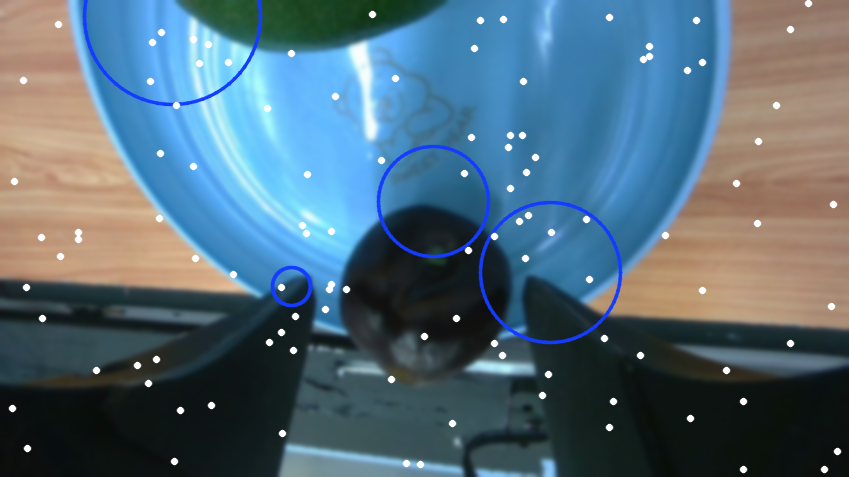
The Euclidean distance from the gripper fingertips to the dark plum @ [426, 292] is 0.010m.
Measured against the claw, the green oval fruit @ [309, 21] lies left.
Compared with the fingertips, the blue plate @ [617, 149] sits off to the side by 0.068m to the right.
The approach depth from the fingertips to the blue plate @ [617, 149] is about 0.032m.
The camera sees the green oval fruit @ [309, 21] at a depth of 0.090m.
